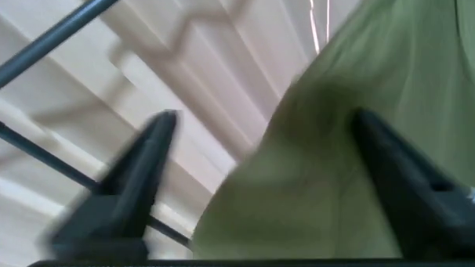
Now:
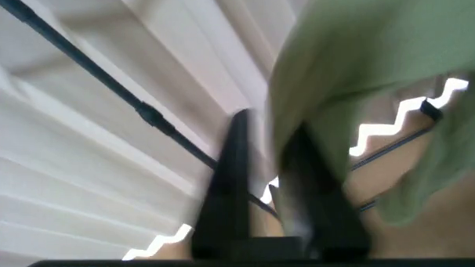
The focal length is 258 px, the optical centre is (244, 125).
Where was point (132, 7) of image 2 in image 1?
[104, 98]
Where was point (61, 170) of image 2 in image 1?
[26, 254]
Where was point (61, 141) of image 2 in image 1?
[28, 223]
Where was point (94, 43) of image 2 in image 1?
[65, 134]
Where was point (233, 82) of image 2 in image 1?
[201, 154]
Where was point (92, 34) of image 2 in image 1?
[64, 126]
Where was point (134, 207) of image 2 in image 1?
out of view
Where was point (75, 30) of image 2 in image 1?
[48, 125]
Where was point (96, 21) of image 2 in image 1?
[68, 115]
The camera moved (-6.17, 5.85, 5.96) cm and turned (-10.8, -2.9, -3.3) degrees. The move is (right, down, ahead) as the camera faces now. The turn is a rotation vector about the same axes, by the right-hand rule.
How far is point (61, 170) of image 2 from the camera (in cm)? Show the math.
Same point in image 1: (26, 254)
Lens distortion: too large to triangulate
Depth by eye ≈ 77.2 cm
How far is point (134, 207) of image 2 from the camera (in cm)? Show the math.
Same point in image 1: out of view, so can't triangulate
Depth by eye ≈ 104.5 cm
